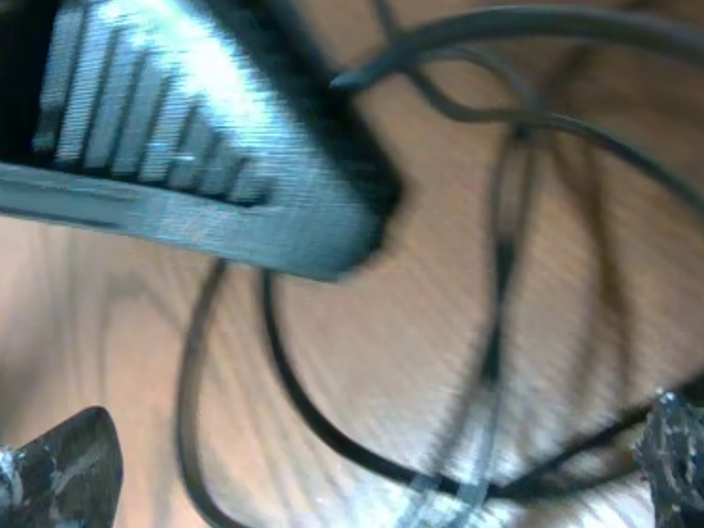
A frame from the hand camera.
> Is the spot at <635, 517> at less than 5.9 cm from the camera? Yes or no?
No
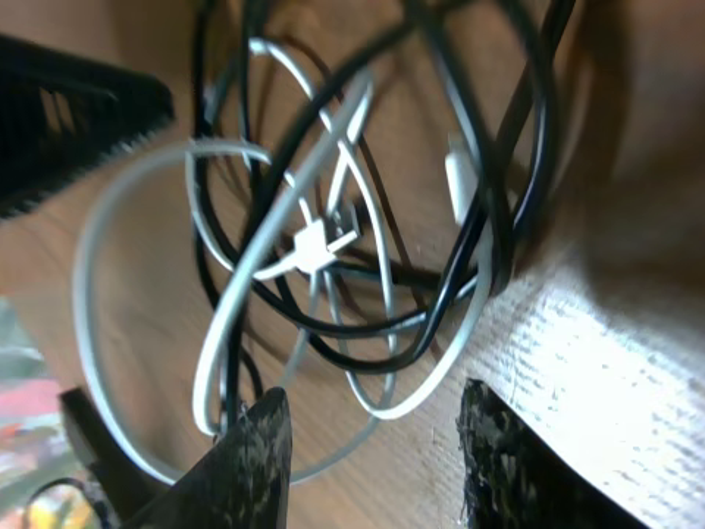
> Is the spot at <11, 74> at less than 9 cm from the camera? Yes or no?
No
